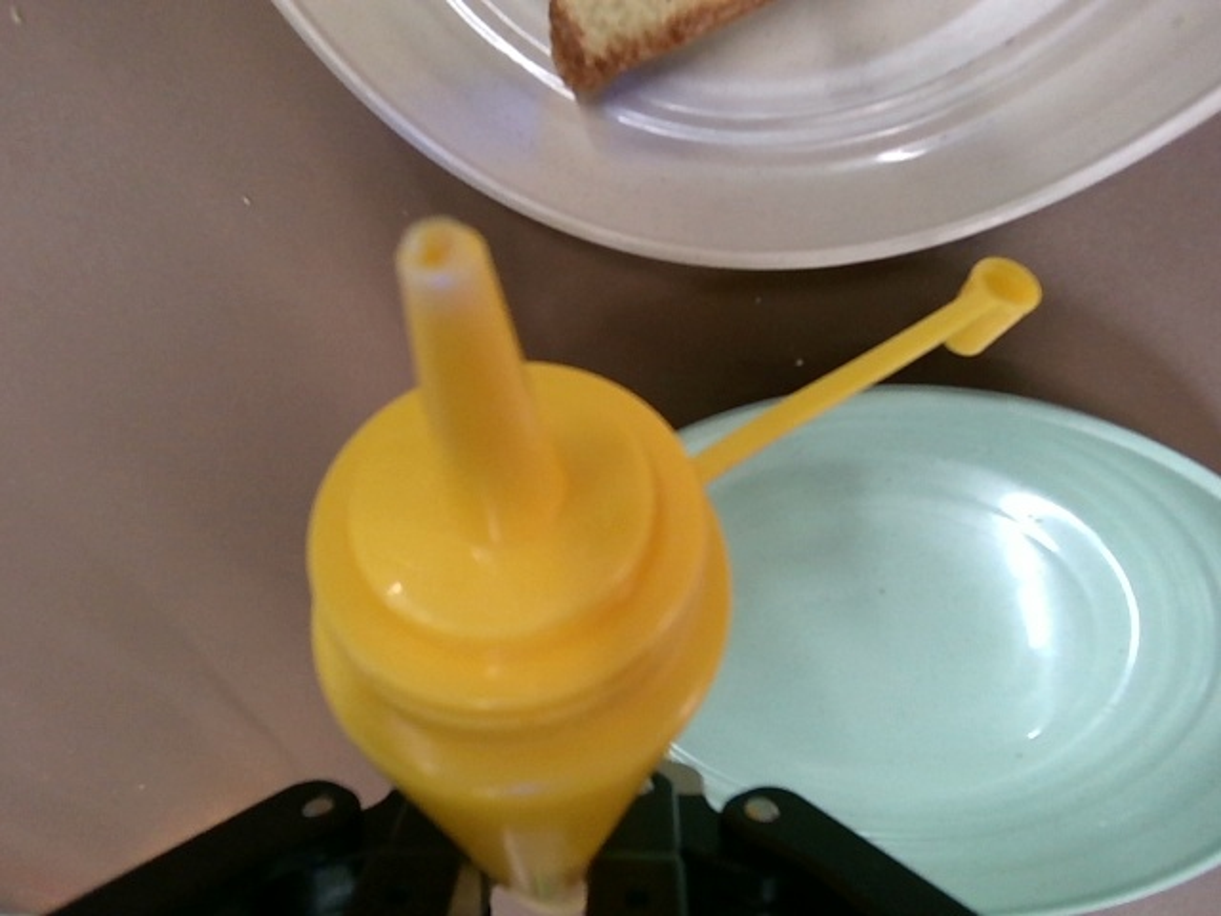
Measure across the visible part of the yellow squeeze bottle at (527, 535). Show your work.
Real span ≈ 4.9 cm
Edges: (342, 724), (653, 409)
Span in pixels = √((653 - 342)² + (724 - 409)²) = 443 px
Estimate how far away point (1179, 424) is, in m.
0.160
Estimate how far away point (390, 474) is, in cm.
7.7
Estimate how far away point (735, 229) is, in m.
0.139
